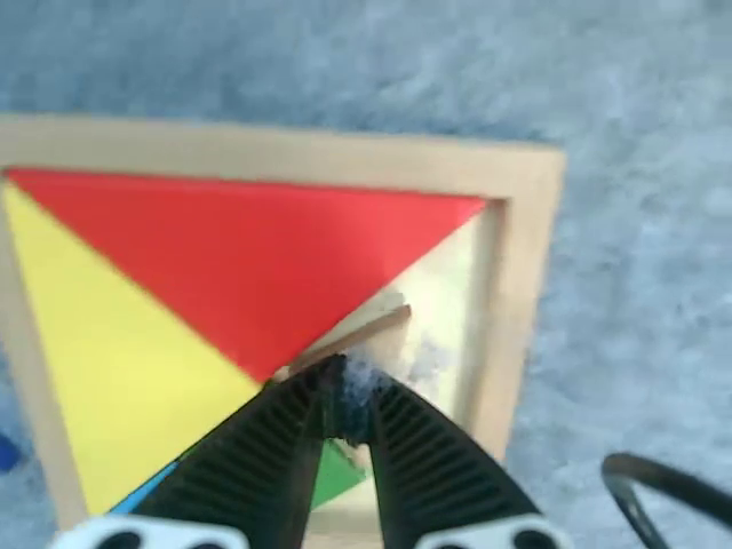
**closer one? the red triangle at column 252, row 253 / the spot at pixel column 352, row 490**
It looks like the red triangle at column 252, row 253 is nearer.

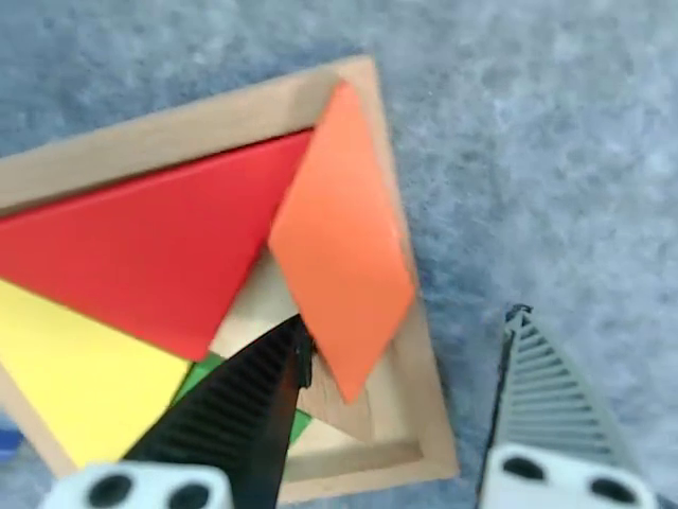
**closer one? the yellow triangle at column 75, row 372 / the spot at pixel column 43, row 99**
It looks like the spot at pixel column 43, row 99 is nearer.

